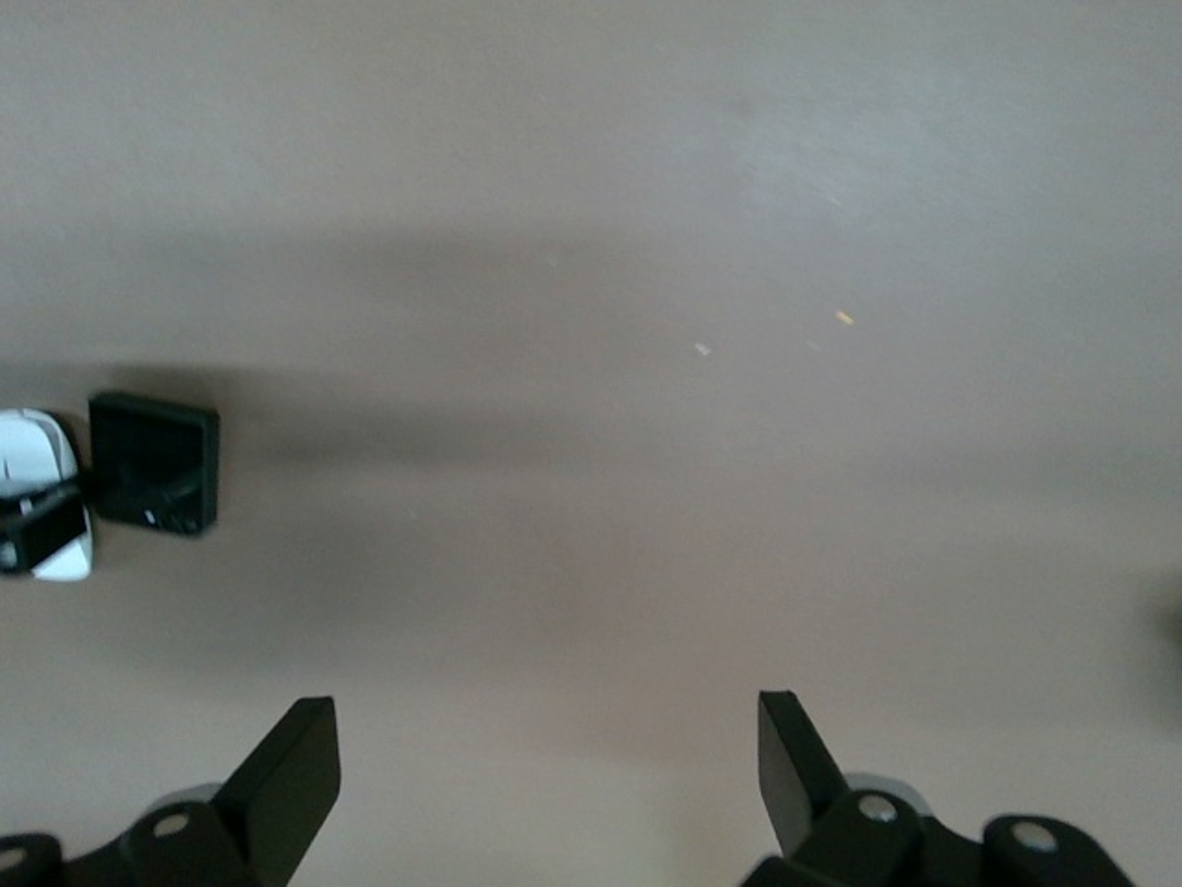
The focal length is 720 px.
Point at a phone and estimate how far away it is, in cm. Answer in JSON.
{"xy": [156, 464], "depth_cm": 43.3}
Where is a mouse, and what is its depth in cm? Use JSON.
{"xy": [34, 444], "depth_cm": 42.6}
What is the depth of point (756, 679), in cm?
47.6
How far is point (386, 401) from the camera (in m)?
0.426
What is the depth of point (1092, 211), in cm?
37.1
